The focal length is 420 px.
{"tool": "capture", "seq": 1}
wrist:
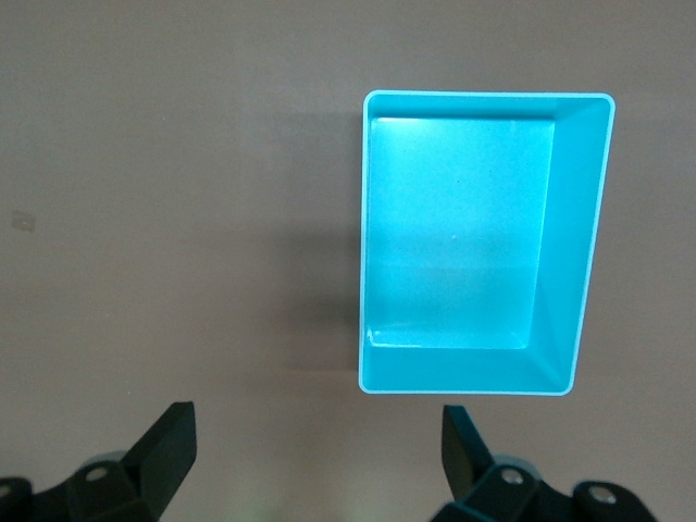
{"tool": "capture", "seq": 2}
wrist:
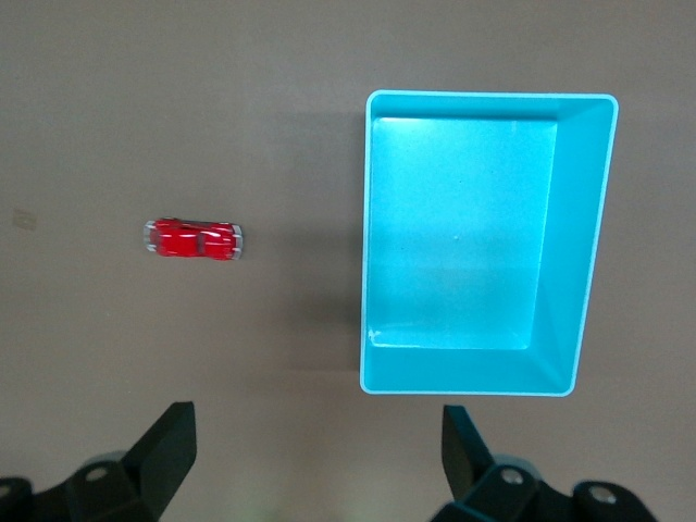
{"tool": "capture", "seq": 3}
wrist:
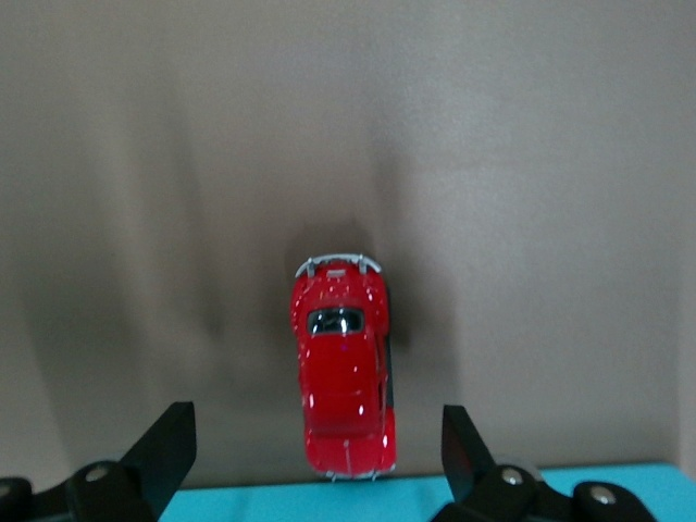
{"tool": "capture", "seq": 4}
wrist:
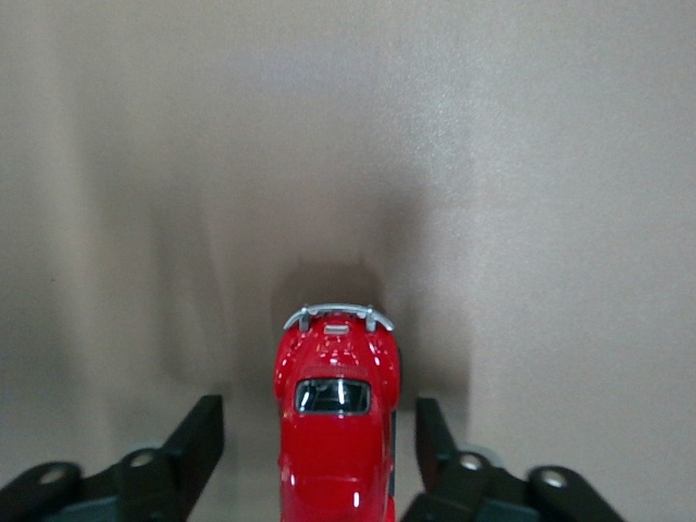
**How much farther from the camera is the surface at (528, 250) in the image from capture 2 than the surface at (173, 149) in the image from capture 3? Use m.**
0.336 m

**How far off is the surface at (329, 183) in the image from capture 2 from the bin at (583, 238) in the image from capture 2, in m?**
0.290 m

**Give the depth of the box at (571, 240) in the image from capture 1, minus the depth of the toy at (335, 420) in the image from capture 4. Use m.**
0.339 m

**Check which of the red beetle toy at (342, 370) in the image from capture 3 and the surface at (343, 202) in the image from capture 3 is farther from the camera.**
The surface at (343, 202) in the image from capture 3

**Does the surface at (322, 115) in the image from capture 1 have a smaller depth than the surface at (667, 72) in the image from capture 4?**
No

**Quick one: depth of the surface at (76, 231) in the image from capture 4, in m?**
0.157 m

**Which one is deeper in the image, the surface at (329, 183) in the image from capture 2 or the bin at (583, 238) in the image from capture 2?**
The surface at (329, 183) in the image from capture 2

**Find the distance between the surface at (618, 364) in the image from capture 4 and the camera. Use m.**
0.158 m

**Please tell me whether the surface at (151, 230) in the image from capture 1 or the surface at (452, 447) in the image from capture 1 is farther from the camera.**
The surface at (151, 230) in the image from capture 1

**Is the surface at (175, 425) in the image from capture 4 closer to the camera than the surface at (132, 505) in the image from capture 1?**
No

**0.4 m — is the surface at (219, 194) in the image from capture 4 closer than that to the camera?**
Yes

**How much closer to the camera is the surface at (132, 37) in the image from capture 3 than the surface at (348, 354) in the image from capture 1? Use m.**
0.382 m

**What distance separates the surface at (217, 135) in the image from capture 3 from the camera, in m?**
0.192 m

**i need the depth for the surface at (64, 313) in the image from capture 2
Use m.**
0.559 m

